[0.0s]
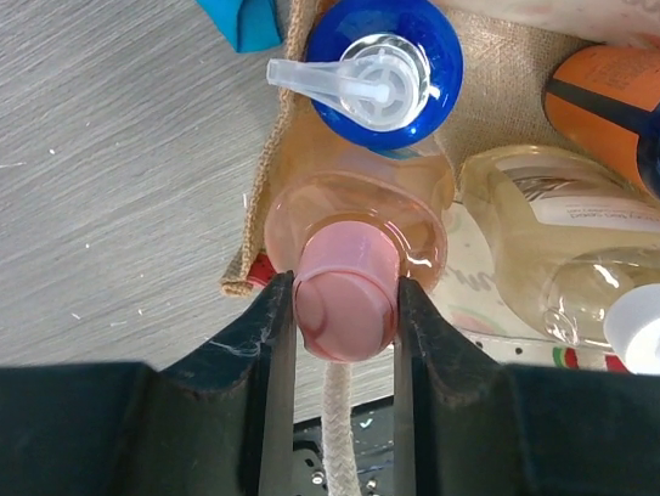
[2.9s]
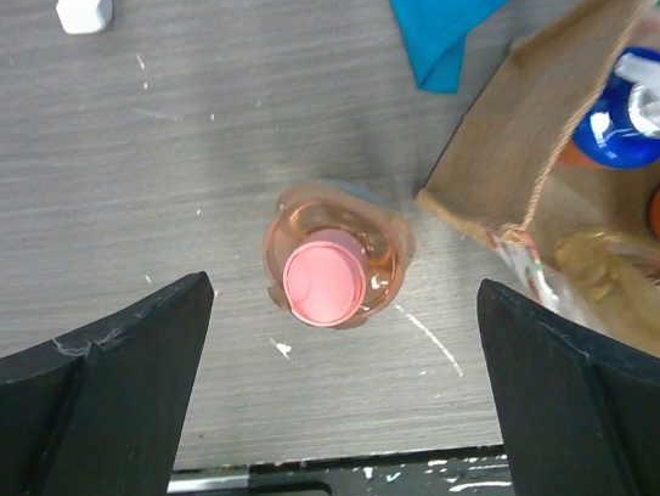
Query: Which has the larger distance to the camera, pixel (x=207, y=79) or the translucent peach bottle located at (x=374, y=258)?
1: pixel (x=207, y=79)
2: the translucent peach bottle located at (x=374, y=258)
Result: 1
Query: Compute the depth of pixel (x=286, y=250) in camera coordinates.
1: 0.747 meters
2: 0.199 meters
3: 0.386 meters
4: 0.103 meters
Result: 2
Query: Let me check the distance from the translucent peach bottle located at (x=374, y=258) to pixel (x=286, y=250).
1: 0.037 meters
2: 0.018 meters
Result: 1
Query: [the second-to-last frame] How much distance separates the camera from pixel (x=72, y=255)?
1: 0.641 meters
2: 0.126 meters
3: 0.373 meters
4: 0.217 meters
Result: 3
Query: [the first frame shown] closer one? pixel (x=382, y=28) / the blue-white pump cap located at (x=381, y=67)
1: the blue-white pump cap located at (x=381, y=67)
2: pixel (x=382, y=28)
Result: 1
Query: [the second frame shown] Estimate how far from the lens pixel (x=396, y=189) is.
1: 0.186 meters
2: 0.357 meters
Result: 2
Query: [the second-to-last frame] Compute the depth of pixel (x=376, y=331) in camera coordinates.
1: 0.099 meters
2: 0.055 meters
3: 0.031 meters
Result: 1
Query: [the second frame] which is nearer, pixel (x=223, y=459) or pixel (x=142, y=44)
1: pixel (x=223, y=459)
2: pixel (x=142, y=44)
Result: 2
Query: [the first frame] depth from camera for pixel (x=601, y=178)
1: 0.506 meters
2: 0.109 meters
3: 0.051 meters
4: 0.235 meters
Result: 4
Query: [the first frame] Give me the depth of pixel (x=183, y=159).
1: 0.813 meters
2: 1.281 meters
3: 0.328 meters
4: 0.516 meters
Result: 3
